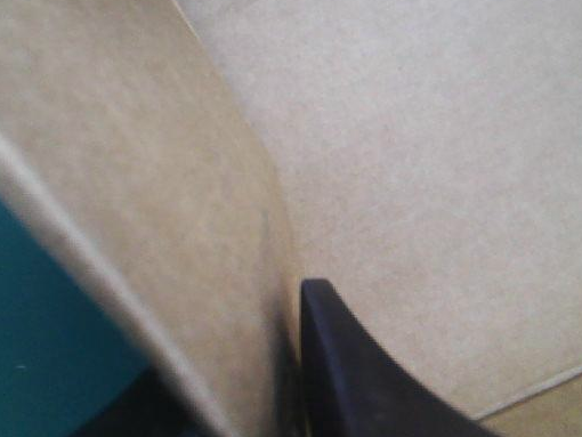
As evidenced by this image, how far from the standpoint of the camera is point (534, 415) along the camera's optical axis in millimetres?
199

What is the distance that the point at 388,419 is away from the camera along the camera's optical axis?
0.233ft

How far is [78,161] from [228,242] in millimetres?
39

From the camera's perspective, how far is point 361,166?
0.17 metres

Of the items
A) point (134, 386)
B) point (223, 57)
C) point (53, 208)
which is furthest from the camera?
point (223, 57)

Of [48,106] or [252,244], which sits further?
[252,244]

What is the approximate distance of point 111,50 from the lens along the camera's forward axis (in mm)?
84

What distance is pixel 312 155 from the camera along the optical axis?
0.16 meters

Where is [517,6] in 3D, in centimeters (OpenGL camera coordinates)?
(6.4, 6.1, -16.1)

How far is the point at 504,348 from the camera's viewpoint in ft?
0.64

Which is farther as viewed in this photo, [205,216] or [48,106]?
[205,216]

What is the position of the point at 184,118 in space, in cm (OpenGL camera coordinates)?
(-2.0, 1.9, -10.3)

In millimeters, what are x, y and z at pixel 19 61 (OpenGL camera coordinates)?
(-29, 17, -59)

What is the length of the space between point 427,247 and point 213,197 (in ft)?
0.33

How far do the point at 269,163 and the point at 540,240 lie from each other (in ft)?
0.30

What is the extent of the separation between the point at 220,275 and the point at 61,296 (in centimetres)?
9.7

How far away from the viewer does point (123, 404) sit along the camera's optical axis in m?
0.08

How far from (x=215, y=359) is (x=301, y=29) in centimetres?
10.9

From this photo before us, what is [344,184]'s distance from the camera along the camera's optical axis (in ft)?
0.55

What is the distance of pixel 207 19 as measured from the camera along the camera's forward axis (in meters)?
0.15

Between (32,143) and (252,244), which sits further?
(252,244)

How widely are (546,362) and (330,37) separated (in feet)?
0.42

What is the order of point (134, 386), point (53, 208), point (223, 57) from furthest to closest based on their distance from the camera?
1. point (223, 57)
2. point (134, 386)
3. point (53, 208)
